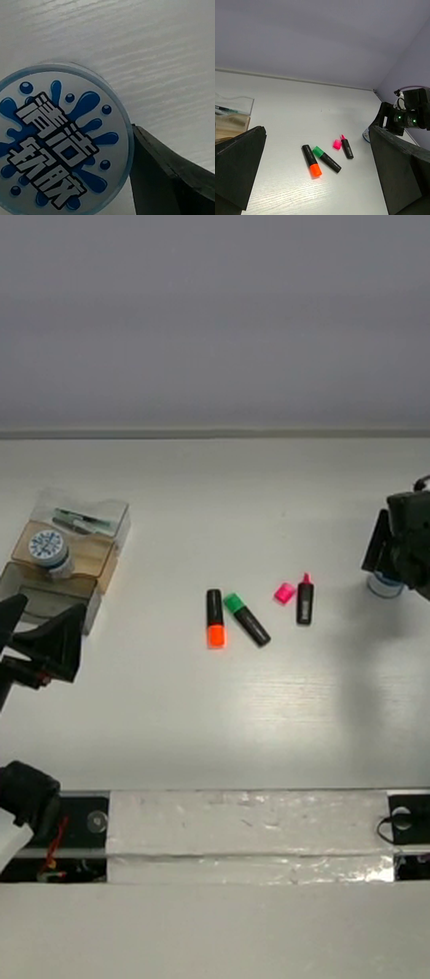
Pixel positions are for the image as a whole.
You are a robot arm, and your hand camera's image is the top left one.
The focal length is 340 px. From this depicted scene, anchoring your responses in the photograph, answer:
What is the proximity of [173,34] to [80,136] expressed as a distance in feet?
0.318

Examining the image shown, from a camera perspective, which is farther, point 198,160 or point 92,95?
point 198,160

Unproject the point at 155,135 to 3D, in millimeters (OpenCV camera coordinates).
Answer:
(27, 16, 204)

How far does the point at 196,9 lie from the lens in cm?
19.5

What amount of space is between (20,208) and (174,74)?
4.54 inches

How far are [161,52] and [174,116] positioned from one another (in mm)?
38

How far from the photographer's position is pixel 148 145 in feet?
0.398

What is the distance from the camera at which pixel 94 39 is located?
7.58 inches

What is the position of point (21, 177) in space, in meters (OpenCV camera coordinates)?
(-0.034, 0.027, 0.130)

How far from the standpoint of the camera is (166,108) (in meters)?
0.202

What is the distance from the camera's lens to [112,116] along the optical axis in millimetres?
130

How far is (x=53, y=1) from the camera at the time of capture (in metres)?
0.187

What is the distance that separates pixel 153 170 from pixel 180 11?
4.61 inches

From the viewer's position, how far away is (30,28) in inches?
7.41

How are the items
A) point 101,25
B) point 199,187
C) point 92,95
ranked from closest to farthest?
1. point 199,187
2. point 92,95
3. point 101,25

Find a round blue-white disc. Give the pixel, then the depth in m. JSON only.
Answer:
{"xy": [51, 143], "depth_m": 0.130}

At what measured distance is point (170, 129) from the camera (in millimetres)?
204

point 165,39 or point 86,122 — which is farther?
point 165,39
